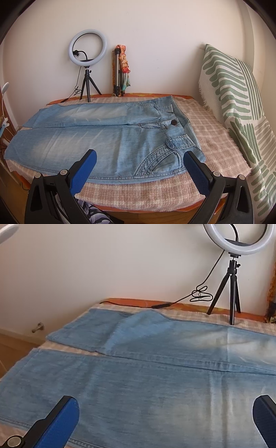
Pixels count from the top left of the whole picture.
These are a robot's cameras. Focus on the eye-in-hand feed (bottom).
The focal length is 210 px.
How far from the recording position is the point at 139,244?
2.369 ft

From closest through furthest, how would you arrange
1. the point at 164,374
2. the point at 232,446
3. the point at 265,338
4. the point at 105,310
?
the point at 232,446
the point at 164,374
the point at 265,338
the point at 105,310

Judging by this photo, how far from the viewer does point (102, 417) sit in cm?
31.3

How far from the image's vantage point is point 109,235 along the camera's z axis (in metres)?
0.745

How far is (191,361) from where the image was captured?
0.421 metres

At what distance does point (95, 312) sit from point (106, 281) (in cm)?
20.3

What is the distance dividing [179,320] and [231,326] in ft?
0.536

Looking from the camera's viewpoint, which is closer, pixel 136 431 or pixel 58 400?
pixel 136 431

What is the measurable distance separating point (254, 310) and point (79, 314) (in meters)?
0.782

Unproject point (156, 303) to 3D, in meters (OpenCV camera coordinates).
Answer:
(0.068, -0.124, 0.779)

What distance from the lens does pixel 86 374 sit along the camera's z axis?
0.412 metres

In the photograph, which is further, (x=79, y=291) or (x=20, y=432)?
(x=79, y=291)

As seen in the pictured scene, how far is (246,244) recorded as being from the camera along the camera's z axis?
1.786ft

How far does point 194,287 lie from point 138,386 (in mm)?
487

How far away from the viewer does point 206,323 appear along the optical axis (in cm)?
58.9

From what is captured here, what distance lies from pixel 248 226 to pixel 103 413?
0.681 meters

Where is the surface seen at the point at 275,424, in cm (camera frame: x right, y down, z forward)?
(6.0, 4.0, 7.1)

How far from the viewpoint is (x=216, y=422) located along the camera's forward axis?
289 millimetres

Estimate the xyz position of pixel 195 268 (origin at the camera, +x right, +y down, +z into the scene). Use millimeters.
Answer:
(198, -244, 692)

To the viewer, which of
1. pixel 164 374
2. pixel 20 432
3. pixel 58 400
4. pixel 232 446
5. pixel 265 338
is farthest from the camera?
pixel 265 338

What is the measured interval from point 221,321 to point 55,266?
78.4 centimetres

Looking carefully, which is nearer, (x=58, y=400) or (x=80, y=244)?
(x=58, y=400)

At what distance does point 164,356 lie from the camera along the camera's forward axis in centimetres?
44.5
